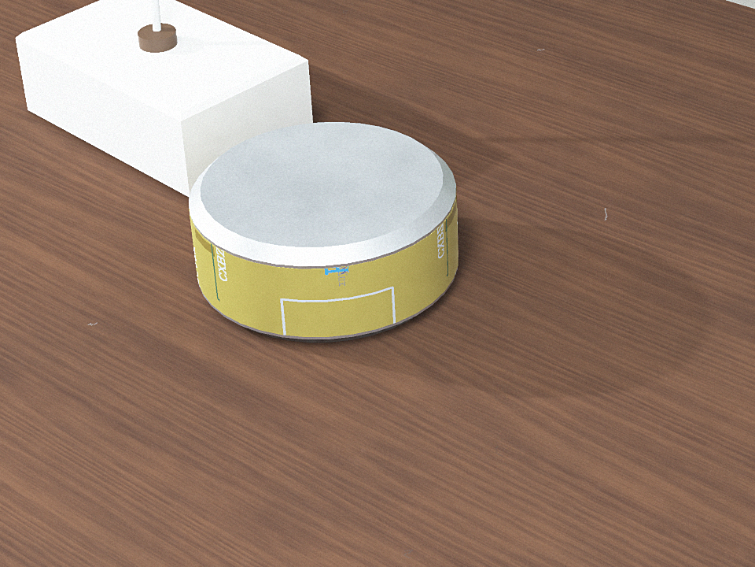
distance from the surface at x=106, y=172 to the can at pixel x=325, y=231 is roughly 5.4 in
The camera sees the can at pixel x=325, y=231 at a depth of 22.4 in.
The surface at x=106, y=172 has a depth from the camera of 26.6 in.
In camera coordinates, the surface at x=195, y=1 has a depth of 31.1 in.
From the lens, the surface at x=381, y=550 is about 19.7 in away.
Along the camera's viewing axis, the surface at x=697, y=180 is 25.6 in out.
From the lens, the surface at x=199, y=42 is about 26.8 in away.
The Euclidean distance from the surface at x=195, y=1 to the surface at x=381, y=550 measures 14.0 in.
